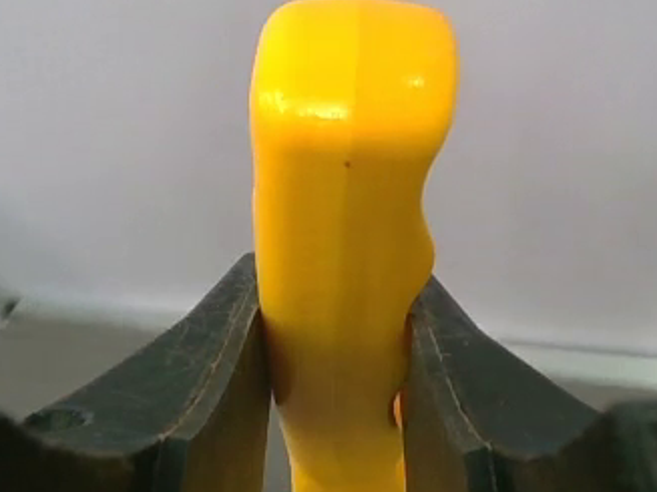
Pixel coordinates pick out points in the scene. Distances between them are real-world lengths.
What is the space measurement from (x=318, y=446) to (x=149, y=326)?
2.553 ft

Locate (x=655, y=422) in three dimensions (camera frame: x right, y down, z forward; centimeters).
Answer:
(1.5, 0.8, 3.6)

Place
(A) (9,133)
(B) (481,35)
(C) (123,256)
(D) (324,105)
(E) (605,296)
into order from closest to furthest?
(D) (324,105) → (B) (481,35) → (E) (605,296) → (A) (9,133) → (C) (123,256)

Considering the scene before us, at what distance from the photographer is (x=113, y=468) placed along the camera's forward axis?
50mm

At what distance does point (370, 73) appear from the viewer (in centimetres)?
8.0

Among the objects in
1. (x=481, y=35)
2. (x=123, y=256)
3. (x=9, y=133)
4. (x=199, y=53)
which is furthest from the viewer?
(x=123, y=256)

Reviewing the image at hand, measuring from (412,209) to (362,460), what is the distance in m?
0.057

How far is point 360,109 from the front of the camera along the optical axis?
0.080 metres

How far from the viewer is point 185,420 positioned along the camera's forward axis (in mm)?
77

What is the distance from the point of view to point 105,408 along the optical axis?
8.0cm

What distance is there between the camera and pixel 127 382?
0.292 feet

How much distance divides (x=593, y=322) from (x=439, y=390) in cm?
56.9

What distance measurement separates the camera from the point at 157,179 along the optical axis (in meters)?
0.702

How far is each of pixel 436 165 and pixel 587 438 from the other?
1.668ft

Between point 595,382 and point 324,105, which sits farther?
point 595,382

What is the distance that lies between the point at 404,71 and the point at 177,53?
0.496m

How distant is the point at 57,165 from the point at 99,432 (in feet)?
2.392

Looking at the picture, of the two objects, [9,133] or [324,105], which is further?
[9,133]

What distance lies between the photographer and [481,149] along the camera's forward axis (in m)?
0.511

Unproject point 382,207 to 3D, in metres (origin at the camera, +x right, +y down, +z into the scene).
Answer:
(0.006, -0.004, 0.089)

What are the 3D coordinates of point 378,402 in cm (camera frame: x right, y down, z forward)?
(0.8, 2.3, 11.9)

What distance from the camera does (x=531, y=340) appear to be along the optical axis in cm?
66.5

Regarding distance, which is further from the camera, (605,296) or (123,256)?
(123,256)
